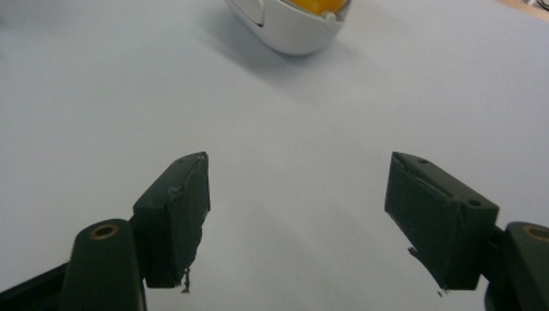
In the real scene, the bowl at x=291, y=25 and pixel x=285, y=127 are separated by eight centimetres, point to point.
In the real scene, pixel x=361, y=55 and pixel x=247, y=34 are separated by eleven centimetres, point to point.
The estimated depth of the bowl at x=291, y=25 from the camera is twenty-one centimetres.
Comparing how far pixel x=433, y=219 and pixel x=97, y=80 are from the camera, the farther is pixel x=97, y=80.
